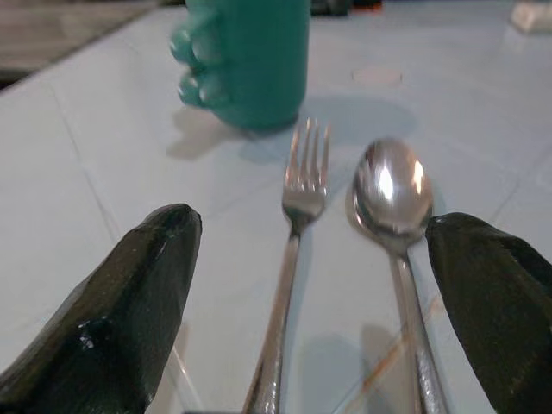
what depth is the fork located at (297,193) at Answer: ~0.196 meters.
what depth is the mug located at (251,61) at Answer: ~0.211 meters.
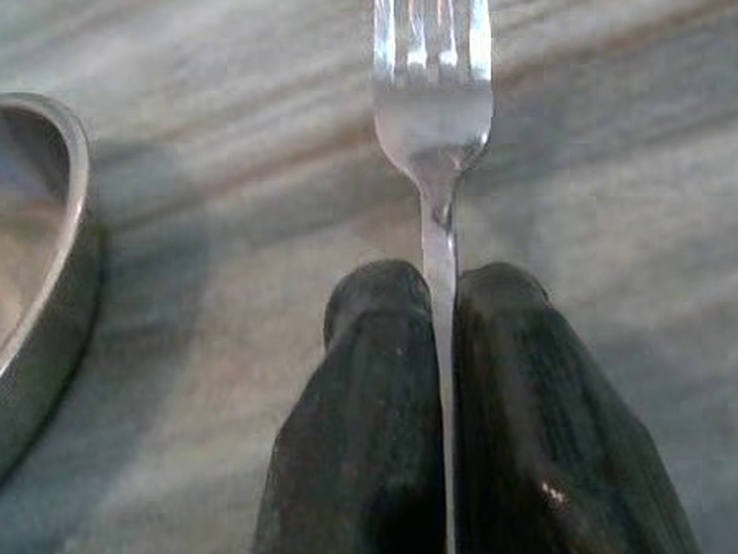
what depth is the metal fork located at (432,46) at Answer: ~0.142 meters.
what depth is the spot at pixel (96,333) at Answer: ~0.152 meters.
